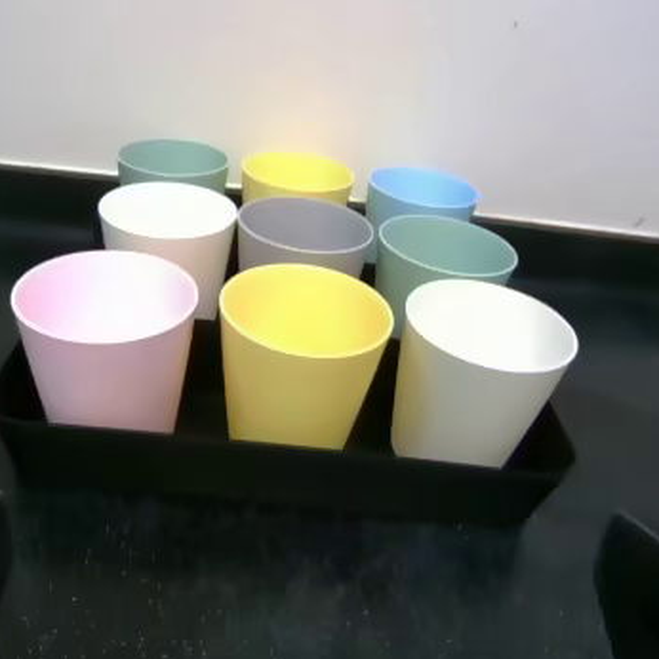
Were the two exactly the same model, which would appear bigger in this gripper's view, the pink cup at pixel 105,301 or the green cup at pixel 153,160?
The pink cup.
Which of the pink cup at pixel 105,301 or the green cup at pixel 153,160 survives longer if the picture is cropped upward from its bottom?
The green cup.
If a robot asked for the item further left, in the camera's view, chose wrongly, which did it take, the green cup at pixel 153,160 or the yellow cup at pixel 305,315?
The yellow cup.
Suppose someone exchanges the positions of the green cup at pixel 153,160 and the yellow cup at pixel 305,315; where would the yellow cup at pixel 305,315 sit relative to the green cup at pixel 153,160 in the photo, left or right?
Left.
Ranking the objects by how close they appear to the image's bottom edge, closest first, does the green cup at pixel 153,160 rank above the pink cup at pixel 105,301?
No.
